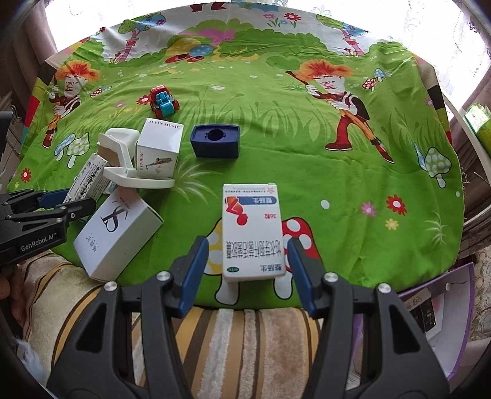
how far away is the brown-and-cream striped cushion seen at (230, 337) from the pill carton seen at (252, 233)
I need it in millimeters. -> 72 millimeters
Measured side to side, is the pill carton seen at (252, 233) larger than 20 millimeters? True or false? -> true
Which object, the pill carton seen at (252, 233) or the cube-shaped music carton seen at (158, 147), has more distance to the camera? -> the cube-shaped music carton
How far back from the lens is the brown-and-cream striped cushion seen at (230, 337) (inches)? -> 3.6 inches
